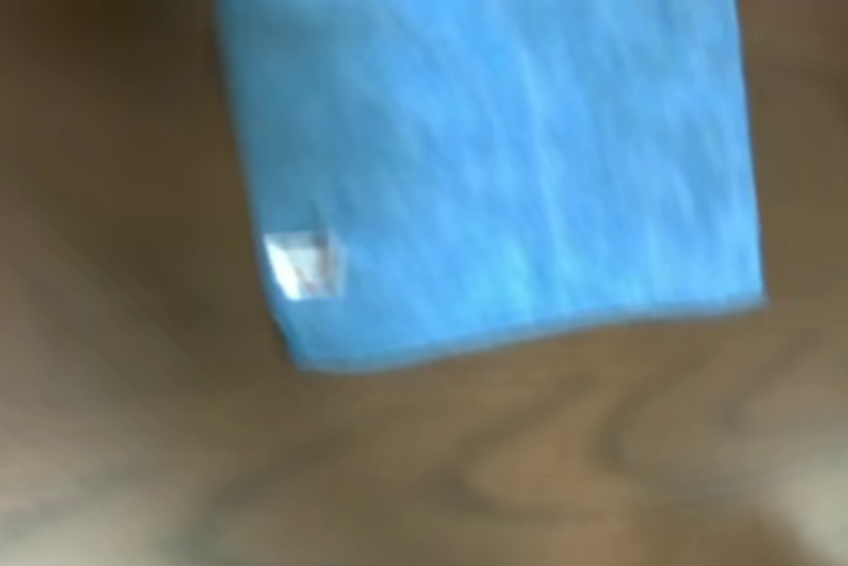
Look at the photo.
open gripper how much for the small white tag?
2.8cm.

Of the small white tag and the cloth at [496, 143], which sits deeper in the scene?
The cloth.

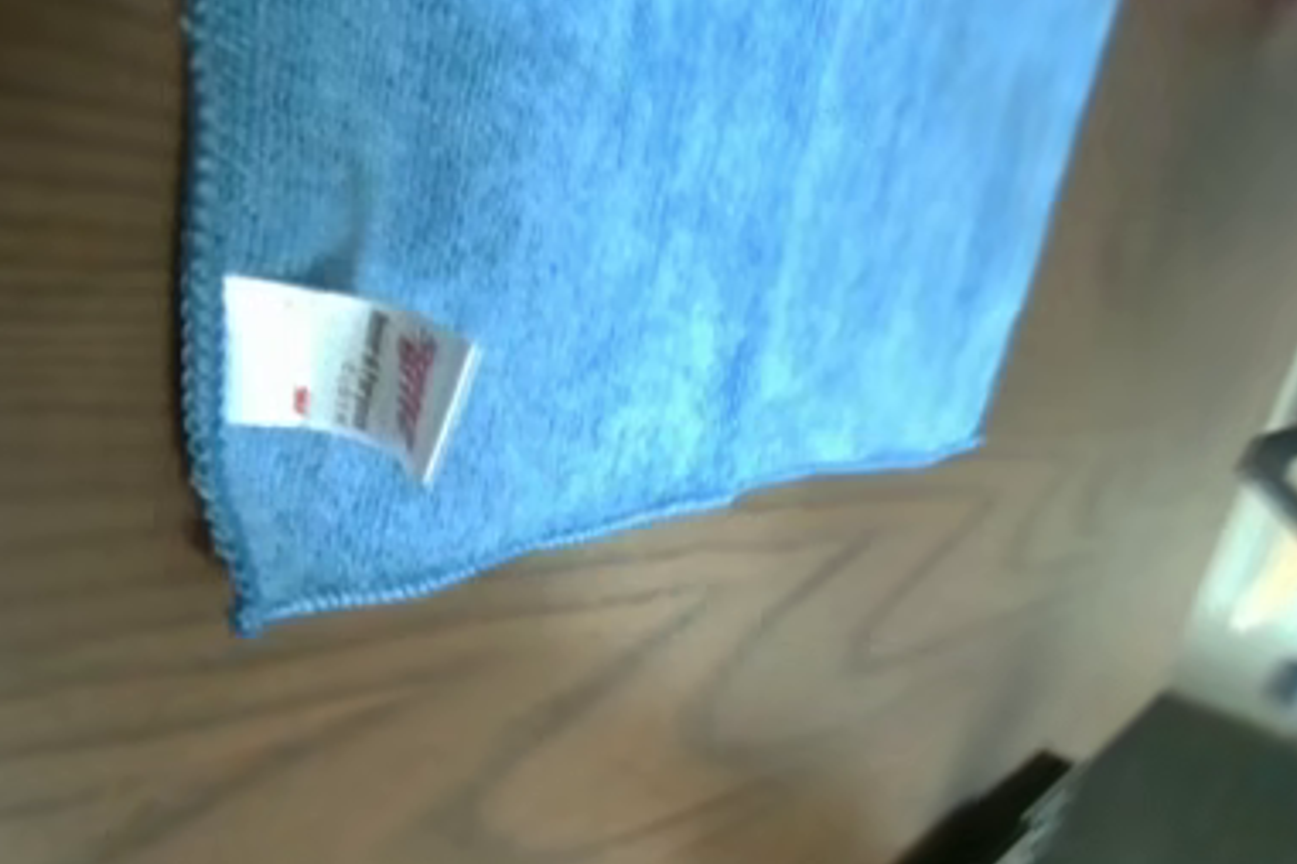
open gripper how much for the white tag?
2.0cm.

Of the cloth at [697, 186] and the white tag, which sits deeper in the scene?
The cloth.

